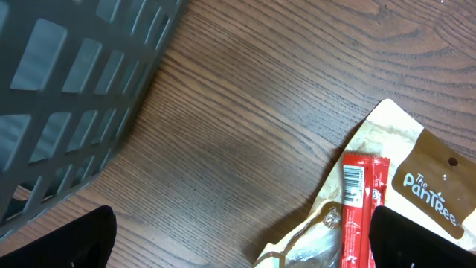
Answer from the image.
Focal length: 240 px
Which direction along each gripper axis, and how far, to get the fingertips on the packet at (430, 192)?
158 mm to the right, 57 mm down, 85 mm forward
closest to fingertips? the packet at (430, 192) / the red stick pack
the red stick pack
